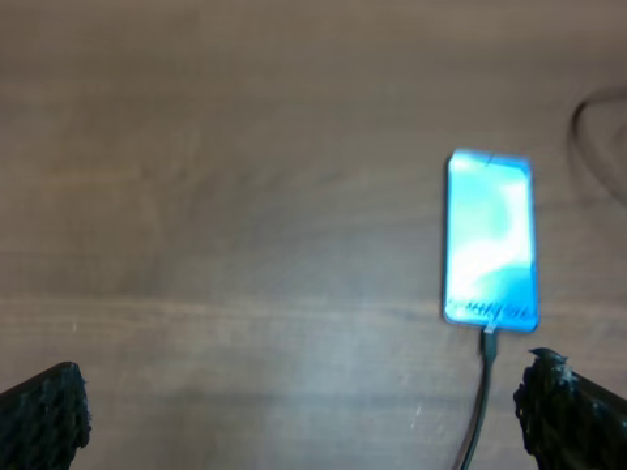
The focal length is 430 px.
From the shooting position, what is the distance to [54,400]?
2.92 inches

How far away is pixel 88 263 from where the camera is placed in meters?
0.35

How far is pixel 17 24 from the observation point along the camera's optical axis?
44.1 cm

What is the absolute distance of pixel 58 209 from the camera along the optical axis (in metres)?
0.36

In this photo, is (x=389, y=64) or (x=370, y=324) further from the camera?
(x=389, y=64)

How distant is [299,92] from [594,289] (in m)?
0.32

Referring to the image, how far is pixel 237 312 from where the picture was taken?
1.117 ft

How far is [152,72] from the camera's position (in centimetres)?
42.8

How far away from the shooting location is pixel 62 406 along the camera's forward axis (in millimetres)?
77

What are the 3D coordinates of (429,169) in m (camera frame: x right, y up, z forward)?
(0.108, 0.062, 0.406)

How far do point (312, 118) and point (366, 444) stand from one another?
0.29 meters

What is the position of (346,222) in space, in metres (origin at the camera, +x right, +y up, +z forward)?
(0.029, 0.011, 0.378)

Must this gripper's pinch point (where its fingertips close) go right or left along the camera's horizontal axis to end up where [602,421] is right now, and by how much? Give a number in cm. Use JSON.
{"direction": "right", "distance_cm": 5.5}

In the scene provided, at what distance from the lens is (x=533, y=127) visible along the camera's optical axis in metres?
0.43

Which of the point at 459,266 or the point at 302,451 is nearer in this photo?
the point at 302,451

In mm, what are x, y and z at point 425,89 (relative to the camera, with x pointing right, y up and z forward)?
(114, 150, 442)

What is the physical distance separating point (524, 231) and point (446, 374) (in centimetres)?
14.3

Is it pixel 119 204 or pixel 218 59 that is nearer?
pixel 119 204

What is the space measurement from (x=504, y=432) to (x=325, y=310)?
0.527 feet

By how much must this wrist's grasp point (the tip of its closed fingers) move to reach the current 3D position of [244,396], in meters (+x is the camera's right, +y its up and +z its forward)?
(-0.046, -0.088, 0.222)

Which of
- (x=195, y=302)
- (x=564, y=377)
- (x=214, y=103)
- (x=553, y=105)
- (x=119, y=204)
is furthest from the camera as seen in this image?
(x=553, y=105)

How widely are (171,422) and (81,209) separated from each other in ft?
0.65

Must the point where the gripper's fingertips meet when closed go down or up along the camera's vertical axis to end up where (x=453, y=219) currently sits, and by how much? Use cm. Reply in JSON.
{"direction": "up", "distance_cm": 4.7}

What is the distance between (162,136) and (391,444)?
0.33 m

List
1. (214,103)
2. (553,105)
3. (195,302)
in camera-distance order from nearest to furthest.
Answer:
(195,302) → (214,103) → (553,105)

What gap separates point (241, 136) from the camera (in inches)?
15.95

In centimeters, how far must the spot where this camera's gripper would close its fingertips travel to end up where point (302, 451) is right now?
24.4
